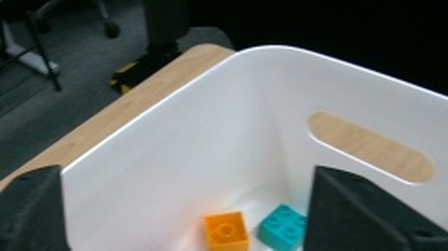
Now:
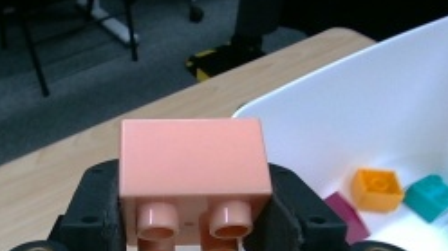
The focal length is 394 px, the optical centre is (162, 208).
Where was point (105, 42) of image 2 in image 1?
[26, 78]
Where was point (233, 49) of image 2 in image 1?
[151, 58]
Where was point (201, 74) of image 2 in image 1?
[125, 90]
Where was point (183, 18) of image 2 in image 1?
[100, 37]
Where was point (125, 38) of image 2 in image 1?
[44, 71]
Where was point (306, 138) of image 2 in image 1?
[96, 227]
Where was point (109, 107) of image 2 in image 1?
[40, 145]
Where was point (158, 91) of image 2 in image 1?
[86, 117]
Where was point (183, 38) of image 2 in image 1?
[103, 57]
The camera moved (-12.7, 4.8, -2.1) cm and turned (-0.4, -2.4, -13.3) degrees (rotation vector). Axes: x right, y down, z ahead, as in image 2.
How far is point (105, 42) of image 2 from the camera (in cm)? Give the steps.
In image 1: (26, 78)
Lens distortion: small
Corrected for the turn = (26, 78) rotated by (0.4, 2.4, 13.3) degrees = (77, 51)
Disparity in x = 77 - 105 = -28 px
Pixels from centre = 77 - 162 = -85 px
Depth = (focal length * move right - pixels from centre * move ahead) / disparity = (394 * (-12.7) - (-85) * (-2.1)) / (-28) = (-5003.8 - 178.5) / (-28) = -5182.3 / (-28) = 185.1 cm
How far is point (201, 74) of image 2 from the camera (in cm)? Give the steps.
In image 1: (125, 90)
Lens distortion: small
Corrected for the turn = (125, 90) rotated by (0.4, 2.4, 13.3) degrees = (170, 84)
Disparity in x = 170 - 201 = -31 px
Pixels from centre = 170 - 162 = 8 px
Depth = (focal length * move right - pixels from centre * move ahead) / disparity = (394 * (-12.7) - 8 * (-2.1)) / (-31) = (-5003.8 - (-16.8)) / (-31) = -4987 / (-31) = 160.9 cm
